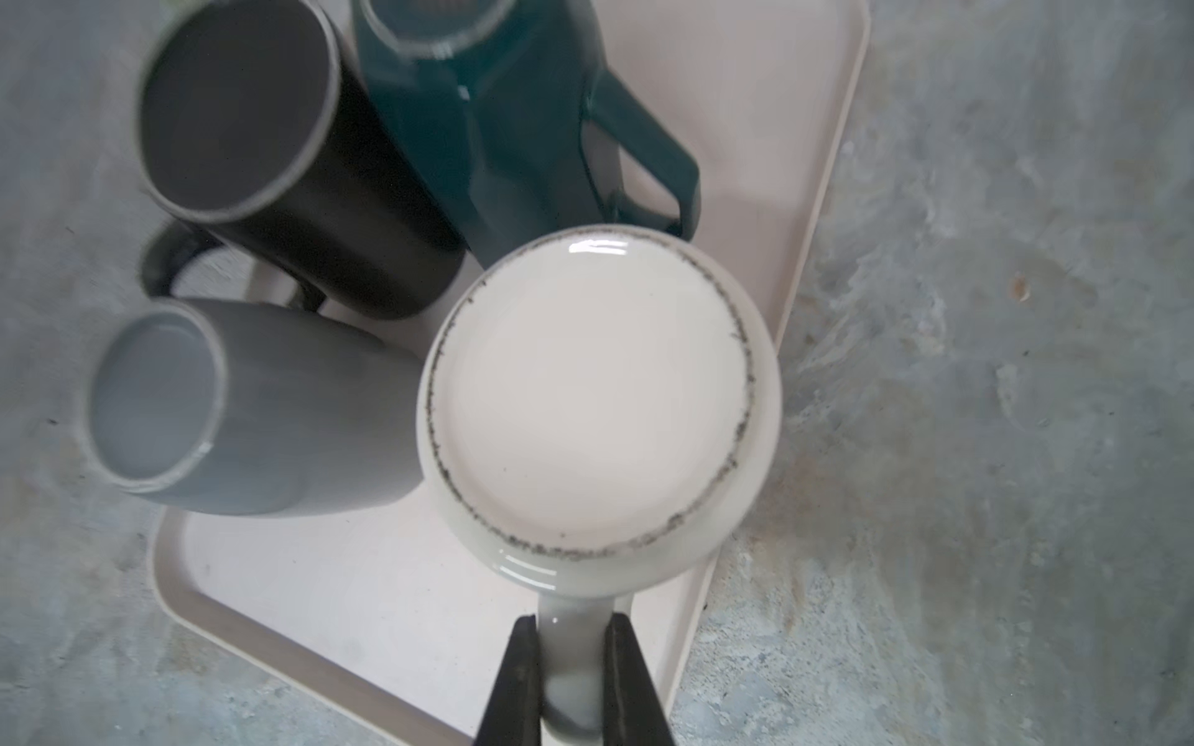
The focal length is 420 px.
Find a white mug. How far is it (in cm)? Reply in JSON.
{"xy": [599, 386], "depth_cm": 9.2}
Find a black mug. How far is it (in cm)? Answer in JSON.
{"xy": [275, 169], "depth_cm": 13.3}
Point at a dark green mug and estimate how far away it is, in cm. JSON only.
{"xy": [504, 104], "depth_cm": 11.7}
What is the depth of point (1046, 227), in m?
0.188
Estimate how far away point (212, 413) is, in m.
0.119
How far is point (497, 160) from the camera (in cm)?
13.1
